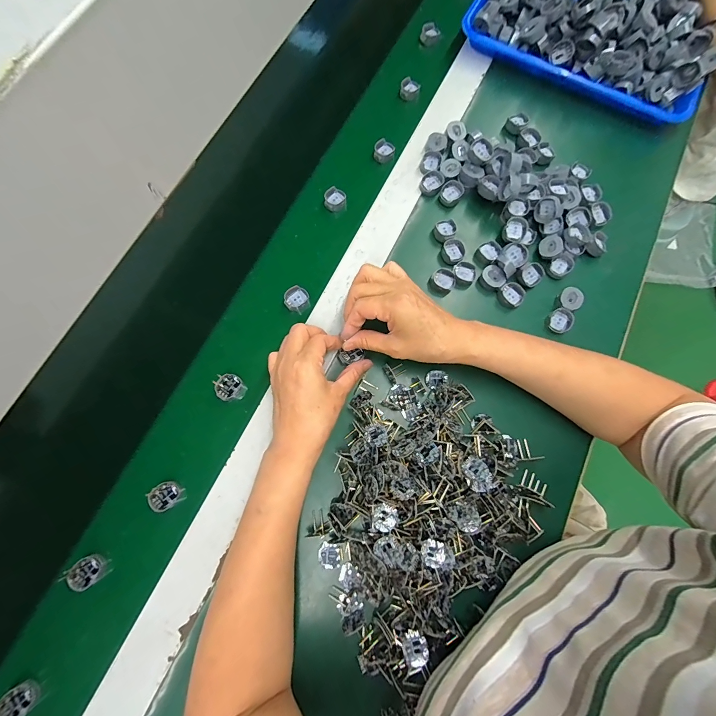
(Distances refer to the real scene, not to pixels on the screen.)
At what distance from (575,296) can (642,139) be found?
28.5 centimetres

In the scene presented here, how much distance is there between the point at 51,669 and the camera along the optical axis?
0.33m

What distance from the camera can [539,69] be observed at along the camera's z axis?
0.46 m

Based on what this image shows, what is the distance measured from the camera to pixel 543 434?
371 millimetres

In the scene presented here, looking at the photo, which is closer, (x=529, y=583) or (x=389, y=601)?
(x=529, y=583)

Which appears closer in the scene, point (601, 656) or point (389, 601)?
point (601, 656)

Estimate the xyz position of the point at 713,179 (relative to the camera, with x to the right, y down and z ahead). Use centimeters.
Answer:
(67.2, -33.7, 63.5)

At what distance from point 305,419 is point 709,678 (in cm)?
28.7

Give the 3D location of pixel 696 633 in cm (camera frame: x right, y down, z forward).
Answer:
(19.1, 15.6, 19.0)

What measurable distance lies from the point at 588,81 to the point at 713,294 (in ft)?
3.91

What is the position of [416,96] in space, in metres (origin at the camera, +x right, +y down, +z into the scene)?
(0.084, -0.376, 0.482)

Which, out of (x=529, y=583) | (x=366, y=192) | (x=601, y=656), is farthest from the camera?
(x=366, y=192)

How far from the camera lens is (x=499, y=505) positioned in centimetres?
33.7

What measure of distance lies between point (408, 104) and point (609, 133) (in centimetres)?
28.8

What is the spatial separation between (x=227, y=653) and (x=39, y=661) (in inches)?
9.56

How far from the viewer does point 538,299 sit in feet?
1.33

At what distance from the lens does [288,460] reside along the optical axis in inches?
11.87

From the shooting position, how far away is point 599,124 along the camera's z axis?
1.563 ft

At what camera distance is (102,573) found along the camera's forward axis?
13.04 inches

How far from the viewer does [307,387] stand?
31.0 cm

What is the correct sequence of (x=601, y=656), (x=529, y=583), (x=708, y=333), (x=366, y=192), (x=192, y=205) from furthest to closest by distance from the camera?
(x=708, y=333) > (x=192, y=205) > (x=366, y=192) > (x=529, y=583) > (x=601, y=656)

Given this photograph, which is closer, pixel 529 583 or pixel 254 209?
pixel 529 583

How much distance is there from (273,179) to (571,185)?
77.3cm
